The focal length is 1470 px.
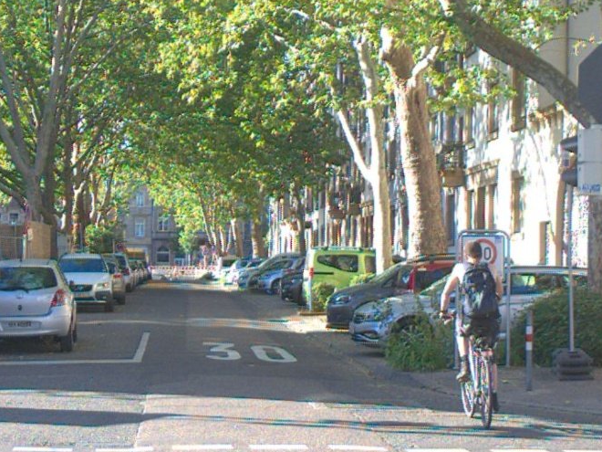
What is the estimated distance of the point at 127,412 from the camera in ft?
50.4

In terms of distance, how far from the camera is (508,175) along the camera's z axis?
153 feet

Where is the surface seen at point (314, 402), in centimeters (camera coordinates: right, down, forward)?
(15, 192, 1686)

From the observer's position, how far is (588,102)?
17.6 m

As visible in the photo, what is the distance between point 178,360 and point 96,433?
28.4 ft

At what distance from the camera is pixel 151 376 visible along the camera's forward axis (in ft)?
64.1

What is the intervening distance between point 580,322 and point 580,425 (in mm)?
5687

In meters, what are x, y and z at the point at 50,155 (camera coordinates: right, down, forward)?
(-11.52, -3.10, 67.11)

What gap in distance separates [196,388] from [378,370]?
15.5 feet

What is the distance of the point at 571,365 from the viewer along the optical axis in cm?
1916

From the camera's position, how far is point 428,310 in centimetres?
2101

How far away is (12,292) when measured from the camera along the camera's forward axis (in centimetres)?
2415

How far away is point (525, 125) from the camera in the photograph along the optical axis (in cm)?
4441

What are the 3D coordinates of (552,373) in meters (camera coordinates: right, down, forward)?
(3.27, 1.84, 19.58)

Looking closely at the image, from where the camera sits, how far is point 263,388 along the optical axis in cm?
1831

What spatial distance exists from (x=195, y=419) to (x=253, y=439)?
1719 millimetres

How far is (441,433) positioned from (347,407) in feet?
7.45
